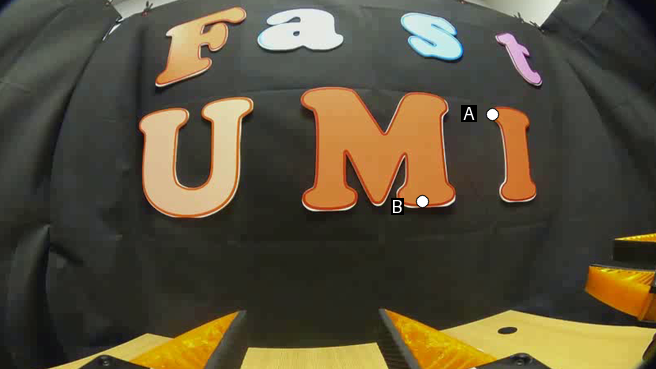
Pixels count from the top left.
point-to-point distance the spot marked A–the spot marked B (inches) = 15
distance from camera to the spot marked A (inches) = 24
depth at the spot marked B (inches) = 23
